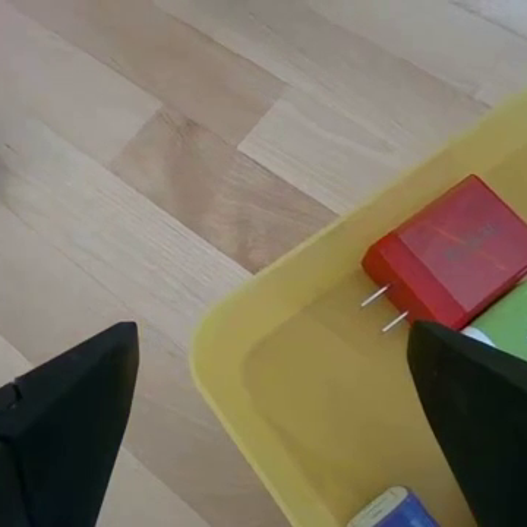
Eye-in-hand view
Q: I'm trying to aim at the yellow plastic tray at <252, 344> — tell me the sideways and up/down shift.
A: Left by 0.4 cm and down by 5.1 cm
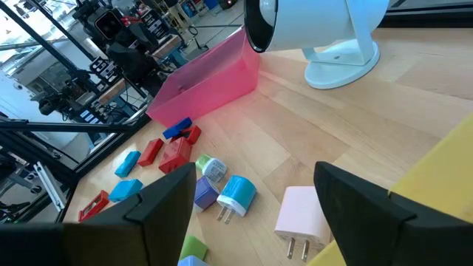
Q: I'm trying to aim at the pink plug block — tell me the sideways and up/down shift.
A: Right by 4.4 cm and down by 7.5 cm
